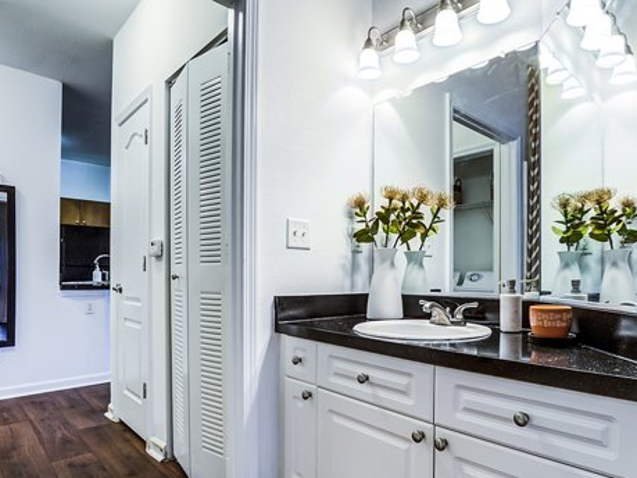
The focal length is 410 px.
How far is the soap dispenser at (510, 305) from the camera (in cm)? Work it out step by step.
Edge pixels: (510, 278), (510, 333)
Physical size ≈ 17.1 cm
Apparent size = 333 − 278 = 55 px
Depth = focal length × physical size ÷ apparent size = 410 × 17.1 ÷ 55 = 127.5 cm
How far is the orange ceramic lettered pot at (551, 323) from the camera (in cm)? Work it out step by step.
Edge pixels: (529, 320), (572, 320)
Physical size ≈ 11.5 cm
Apparent size = 572 − 529 = 43 px
Depth = focal length × physical size ÷ apparent size = 410 × 11.5 ÷ 43 = 109.7 cm
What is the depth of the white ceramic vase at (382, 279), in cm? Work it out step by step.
Edge pixels: (384, 247), (384, 320)
Physical size ≈ 28.7 cm
Apparent size = 320 − 247 = 73 px
Depth = focal length × physical size ÷ apparent size = 410 × 28.7 ÷ 73 = 161.2 cm
